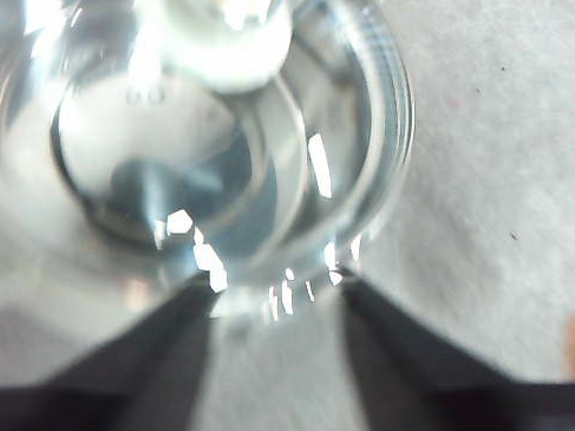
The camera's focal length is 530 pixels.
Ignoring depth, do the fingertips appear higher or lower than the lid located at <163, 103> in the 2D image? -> lower
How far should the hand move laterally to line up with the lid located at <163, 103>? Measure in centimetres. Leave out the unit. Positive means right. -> -7.4
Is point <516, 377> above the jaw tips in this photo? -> no
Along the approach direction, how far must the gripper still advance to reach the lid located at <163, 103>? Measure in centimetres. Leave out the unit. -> 23.5
